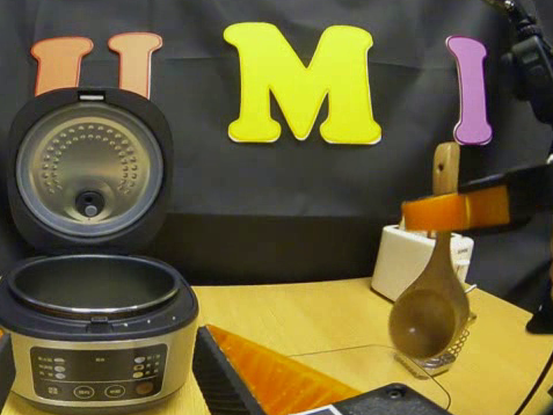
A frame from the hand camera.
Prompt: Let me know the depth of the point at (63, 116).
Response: 354 mm.

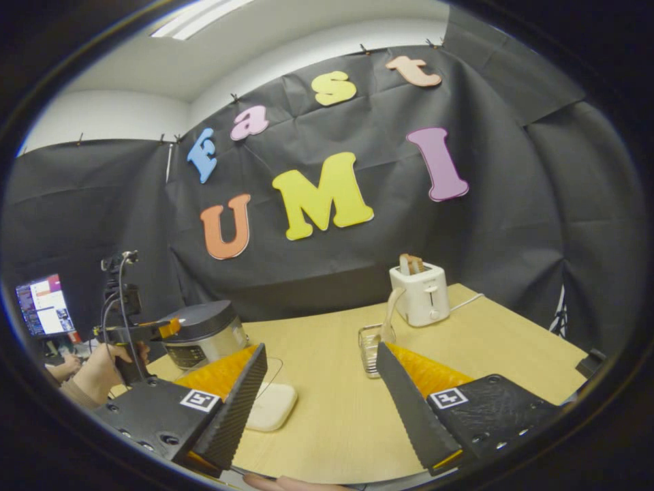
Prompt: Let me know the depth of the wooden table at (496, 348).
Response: 312 mm.

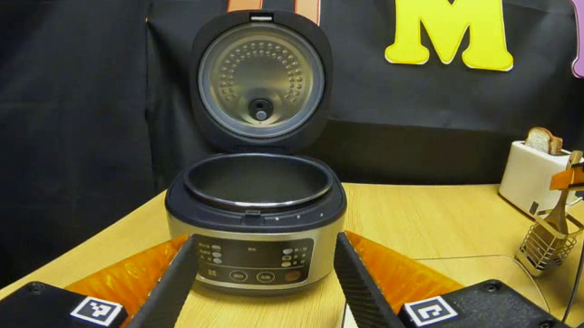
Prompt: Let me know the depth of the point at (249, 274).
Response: 261 mm.

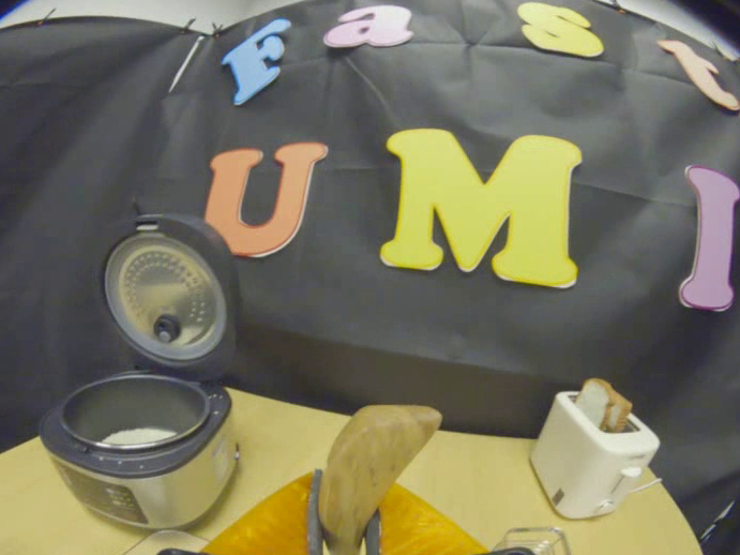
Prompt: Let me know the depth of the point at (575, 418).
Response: 420 mm.

